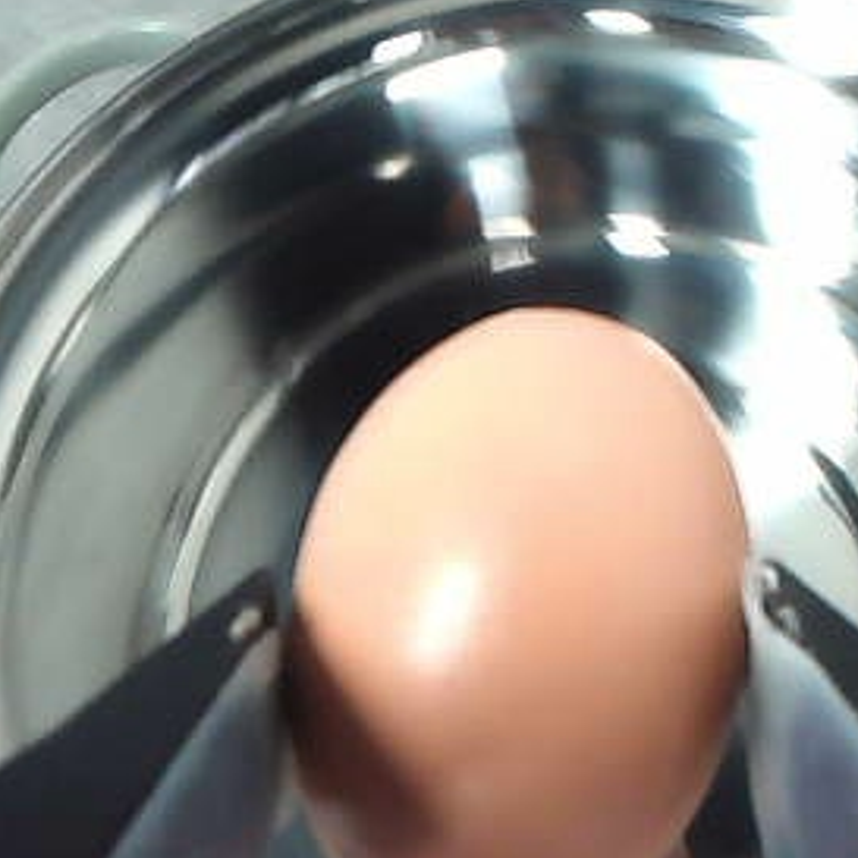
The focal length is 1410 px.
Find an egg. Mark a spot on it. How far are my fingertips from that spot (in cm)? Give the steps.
Where the fingertips would meet: pixel (517, 604), depth ≈ 13.4 cm
Egg: pixel (517, 633), depth ≈ 10.9 cm
Forward = object depth - fingertip depth = 10.9 - 13.4 = -2.5 cm
Right of the fingertips ≈ 0.0 cm
Down from the fingertips ≈ -0.3 cm
Total distance = √(forward² + right² + down²) = √((-2.5)² + 0.0² + (-0.3)²) = 2.5 cm
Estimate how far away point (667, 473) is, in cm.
12.1
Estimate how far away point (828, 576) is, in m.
0.328
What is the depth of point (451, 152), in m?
0.312
